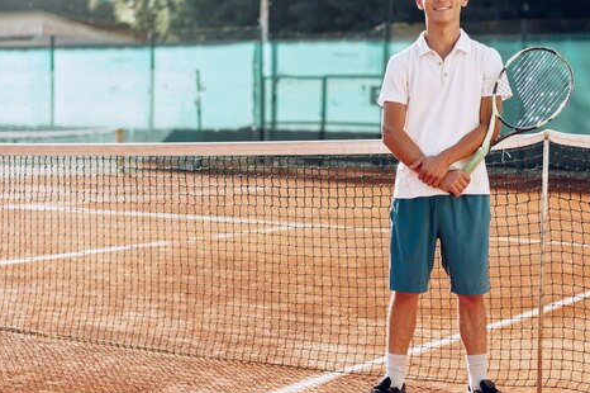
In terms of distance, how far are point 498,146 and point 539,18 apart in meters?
30.6

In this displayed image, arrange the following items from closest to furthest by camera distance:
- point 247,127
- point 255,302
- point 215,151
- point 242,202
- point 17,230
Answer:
point 215,151 < point 255,302 < point 17,230 < point 242,202 < point 247,127

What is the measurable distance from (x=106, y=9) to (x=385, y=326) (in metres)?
59.4

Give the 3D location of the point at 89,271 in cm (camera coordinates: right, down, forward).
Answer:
(-169, 62, 891)

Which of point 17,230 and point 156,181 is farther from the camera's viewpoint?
point 156,181

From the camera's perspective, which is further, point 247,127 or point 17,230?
point 247,127

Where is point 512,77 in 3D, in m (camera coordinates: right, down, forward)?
(1.04, -0.57, 5.19)

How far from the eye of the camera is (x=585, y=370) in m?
5.74

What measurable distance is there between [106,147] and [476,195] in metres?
2.90

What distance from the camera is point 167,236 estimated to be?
36.9ft

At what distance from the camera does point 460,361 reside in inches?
233

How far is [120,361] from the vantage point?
5847 millimetres

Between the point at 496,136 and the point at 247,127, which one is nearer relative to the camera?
the point at 496,136

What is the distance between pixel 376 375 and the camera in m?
5.61

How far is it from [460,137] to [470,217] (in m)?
0.34

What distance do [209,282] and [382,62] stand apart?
1384 cm

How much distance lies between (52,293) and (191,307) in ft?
3.79

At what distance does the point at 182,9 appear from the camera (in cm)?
3757

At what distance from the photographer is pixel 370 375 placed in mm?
5596

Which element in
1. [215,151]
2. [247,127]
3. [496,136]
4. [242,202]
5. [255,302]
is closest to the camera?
[496,136]

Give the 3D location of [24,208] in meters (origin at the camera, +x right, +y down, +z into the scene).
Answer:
(-3.26, 0.14, 13.09)

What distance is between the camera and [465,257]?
461 centimetres

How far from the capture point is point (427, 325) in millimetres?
6918
